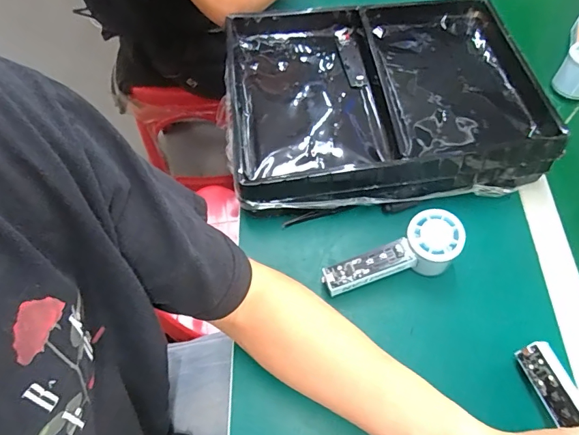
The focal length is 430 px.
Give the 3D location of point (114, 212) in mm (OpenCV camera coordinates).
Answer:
(-110, -3, 285)

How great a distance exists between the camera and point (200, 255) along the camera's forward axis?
1.095 ft

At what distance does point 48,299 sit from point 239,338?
0.575 feet

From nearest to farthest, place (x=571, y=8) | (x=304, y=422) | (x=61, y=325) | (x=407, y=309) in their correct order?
(x=61, y=325), (x=304, y=422), (x=407, y=309), (x=571, y=8)

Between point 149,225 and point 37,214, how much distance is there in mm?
73

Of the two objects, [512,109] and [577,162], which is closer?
[512,109]

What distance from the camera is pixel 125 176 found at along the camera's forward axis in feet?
0.963

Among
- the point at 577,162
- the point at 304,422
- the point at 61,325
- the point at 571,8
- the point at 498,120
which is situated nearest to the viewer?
the point at 61,325

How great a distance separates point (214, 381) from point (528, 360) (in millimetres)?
363

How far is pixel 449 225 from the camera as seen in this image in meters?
0.440

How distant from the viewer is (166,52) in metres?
0.905

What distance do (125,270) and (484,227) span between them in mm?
394

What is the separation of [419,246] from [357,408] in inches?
6.96

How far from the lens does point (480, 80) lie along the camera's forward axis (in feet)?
1.830

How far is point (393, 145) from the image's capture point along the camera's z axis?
1.678ft

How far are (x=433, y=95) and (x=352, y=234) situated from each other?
0.221 m

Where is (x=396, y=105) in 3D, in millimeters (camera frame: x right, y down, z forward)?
(135, -140, 536)

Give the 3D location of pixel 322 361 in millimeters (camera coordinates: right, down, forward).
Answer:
(27, 115, 347)

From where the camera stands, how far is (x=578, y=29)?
640 millimetres

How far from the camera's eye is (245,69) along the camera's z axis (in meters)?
0.582

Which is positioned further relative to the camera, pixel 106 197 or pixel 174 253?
pixel 174 253

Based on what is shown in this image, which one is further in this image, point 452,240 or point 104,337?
point 452,240

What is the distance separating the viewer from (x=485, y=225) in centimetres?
49.8
